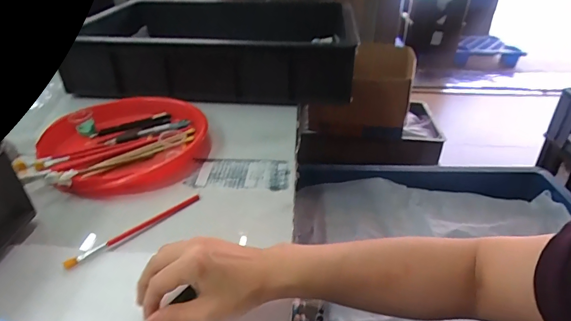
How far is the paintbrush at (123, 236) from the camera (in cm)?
43.4
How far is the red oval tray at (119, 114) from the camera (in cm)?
57.9
